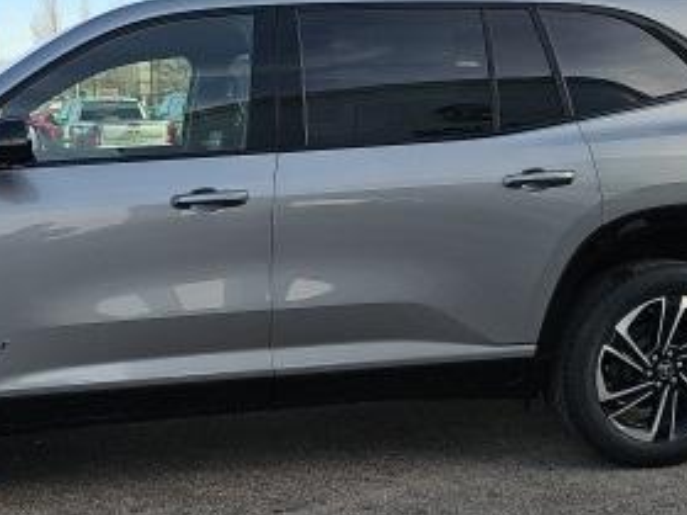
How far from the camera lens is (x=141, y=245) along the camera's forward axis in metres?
4.16

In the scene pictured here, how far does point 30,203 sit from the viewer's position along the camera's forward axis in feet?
13.4

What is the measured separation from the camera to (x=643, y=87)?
4.84 meters

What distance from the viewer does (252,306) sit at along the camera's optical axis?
4305 mm

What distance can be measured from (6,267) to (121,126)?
2.15 ft

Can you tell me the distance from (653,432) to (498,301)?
0.87m

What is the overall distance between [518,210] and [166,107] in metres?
1.34

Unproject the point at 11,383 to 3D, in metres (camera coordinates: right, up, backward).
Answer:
(-1.16, -0.43, -4.12)

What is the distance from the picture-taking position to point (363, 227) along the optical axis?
4.39m

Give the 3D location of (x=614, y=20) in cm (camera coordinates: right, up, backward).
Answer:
(104, 90, -489)

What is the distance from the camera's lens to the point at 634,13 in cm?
491

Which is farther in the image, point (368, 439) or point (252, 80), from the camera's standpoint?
point (368, 439)

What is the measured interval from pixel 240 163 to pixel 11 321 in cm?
97

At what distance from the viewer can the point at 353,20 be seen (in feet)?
14.9

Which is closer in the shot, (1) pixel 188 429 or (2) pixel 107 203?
(2) pixel 107 203

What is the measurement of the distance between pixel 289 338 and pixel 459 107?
3.51 ft

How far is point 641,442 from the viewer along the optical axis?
4806mm

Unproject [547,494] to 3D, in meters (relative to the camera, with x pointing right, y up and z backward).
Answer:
(0.76, -0.89, -4.53)

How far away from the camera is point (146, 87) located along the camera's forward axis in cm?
431

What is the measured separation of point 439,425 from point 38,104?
2.37 meters

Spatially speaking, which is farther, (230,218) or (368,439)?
(368,439)
